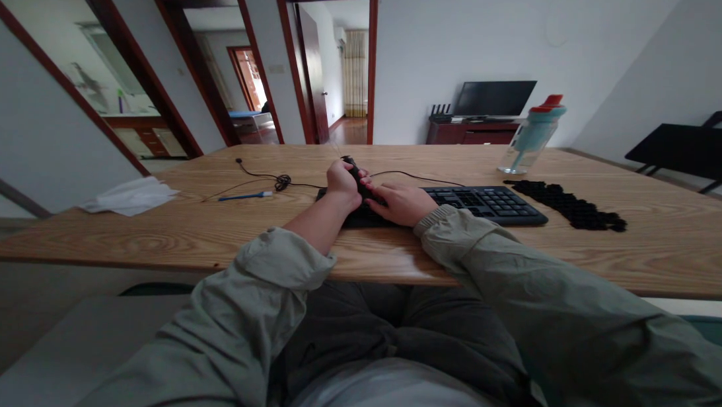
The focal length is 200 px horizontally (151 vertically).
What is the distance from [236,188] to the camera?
492 mm

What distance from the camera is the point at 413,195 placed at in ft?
1.080

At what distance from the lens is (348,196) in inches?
12.26

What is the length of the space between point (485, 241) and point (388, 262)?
132 millimetres

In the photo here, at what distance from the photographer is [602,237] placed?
0.355 meters

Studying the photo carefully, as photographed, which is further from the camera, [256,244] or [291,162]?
[291,162]

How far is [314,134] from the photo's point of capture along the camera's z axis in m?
2.743

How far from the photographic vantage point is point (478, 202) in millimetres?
417

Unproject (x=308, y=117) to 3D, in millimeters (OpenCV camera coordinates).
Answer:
(-668, -1443, 2512)

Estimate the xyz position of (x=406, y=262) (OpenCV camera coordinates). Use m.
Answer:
(0.065, 0.111, 0.302)

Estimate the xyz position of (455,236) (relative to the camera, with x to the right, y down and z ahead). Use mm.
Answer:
(122, 56, 272)

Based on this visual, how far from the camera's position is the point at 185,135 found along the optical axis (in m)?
2.135

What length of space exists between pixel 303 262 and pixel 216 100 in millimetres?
3100

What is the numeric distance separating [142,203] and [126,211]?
1.30 inches

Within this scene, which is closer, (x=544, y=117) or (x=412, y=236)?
(x=412, y=236)

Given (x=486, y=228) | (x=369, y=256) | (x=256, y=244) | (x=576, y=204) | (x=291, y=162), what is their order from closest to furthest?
(x=256, y=244), (x=486, y=228), (x=369, y=256), (x=576, y=204), (x=291, y=162)

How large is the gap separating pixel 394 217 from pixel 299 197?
0.806 ft

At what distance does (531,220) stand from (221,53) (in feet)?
22.464

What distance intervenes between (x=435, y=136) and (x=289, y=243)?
2.408m

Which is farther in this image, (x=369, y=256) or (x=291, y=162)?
(x=291, y=162)

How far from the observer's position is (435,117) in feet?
7.258

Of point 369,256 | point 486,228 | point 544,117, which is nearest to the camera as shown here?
point 486,228

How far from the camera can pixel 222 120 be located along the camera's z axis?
7.896 ft
